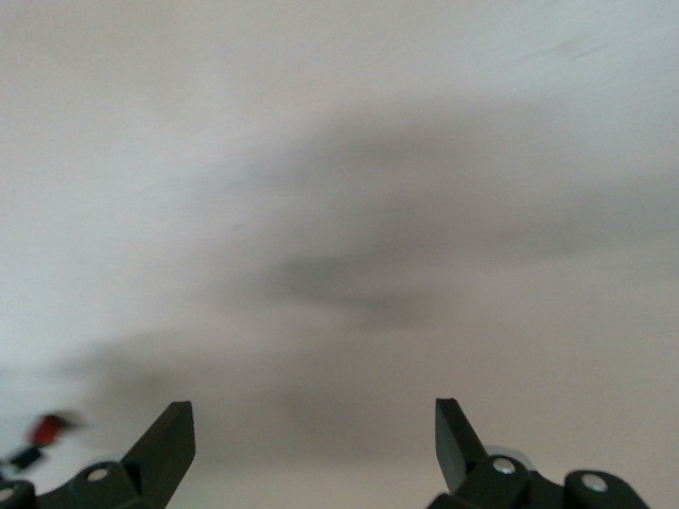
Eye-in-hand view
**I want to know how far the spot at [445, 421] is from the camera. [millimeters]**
Estimated at 132 millimeters.

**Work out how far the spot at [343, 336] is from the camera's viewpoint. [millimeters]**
Roughly 308 millimeters from the viewpoint.

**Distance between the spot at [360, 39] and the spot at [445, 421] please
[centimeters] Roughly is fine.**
20 centimeters

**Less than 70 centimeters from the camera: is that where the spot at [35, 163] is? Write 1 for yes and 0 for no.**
1

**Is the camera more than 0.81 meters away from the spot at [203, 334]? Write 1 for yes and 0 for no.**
0

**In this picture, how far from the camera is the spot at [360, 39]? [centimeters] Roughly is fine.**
23 centimeters, roughly.

